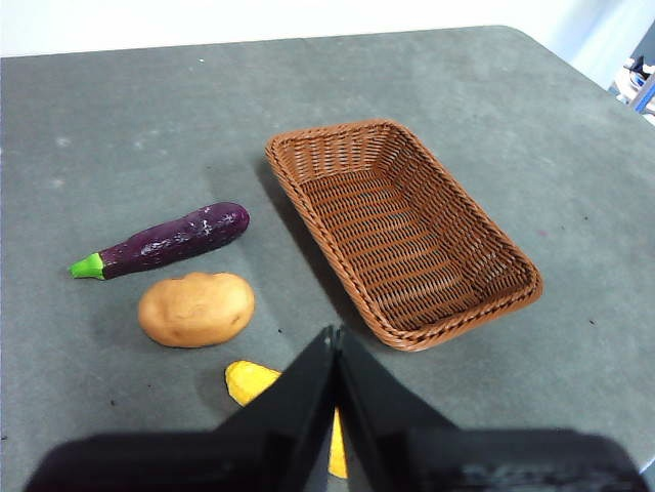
Question: Is the eggplant at pixel 167,238 or the potato at pixel 197,310 the nearer one?
(A) the eggplant
(B) the potato
Answer: (B) the potato

Question: Is the surface at 219,79 or the surface at 517,36 the nearer one?
(A) the surface at 517,36
(B) the surface at 219,79
Answer: (B) the surface at 219,79

Question: Is the surface at 564,123 or the surface at 266,109 the nearer one?
(A) the surface at 564,123
(B) the surface at 266,109
Answer: (B) the surface at 266,109

Question: Is the surface at 221,268 or the surface at 245,105 the nearer one?
(A) the surface at 245,105
(B) the surface at 221,268
Answer: (B) the surface at 221,268

Question: camera to the surface at 362,156 distance pls
(A) 60 cm
(B) 34 cm
Answer: (A) 60 cm

Question: Please estimate how far the eggplant at pixel 167,238 lies from the potato at pixel 197,310.
(A) 21 cm
(B) 10 cm
(C) 5 cm
Answer: (B) 10 cm

